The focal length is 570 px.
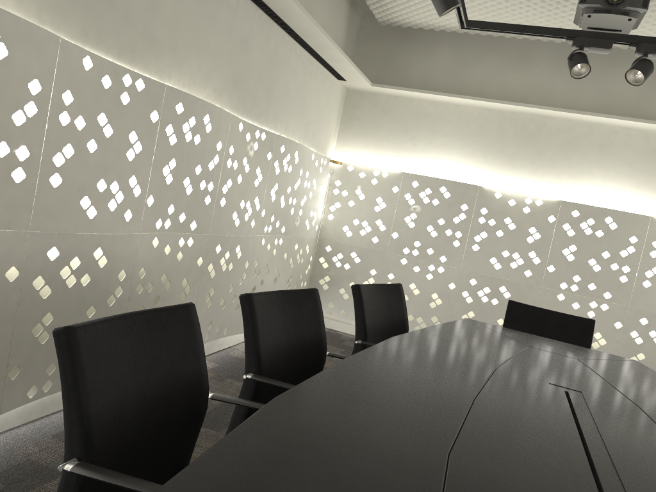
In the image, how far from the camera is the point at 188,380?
128cm

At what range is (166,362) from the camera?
1.23 m

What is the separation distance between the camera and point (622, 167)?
13.6ft

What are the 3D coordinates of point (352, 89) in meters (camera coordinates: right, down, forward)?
(0.20, -1.31, 4.77)

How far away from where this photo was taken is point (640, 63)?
262 centimetres

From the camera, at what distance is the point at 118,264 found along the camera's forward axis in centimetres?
238

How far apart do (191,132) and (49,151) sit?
32.9 inches

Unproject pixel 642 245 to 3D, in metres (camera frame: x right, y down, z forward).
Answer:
(2.21, 0.00, 3.99)

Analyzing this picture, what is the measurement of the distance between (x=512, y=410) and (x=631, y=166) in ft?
11.3

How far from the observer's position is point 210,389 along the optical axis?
2908 mm

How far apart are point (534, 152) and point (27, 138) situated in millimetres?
3596

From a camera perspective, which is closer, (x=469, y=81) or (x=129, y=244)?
(x=129, y=244)

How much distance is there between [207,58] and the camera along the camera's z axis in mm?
2782

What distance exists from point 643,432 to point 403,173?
3292 mm

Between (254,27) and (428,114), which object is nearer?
(254,27)

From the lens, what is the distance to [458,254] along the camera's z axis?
4.39 metres

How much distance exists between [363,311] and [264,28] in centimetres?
187

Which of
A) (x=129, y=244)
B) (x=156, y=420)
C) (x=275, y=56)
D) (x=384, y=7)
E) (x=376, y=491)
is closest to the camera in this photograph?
(x=376, y=491)

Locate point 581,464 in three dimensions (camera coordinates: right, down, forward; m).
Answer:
(0.49, 0.42, 1.10)

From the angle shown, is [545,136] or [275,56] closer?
[275,56]

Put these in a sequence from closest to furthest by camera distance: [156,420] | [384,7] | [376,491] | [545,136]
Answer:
[376,491]
[156,420]
[384,7]
[545,136]

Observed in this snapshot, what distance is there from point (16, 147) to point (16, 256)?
1.19ft

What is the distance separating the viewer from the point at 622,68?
13.6 feet
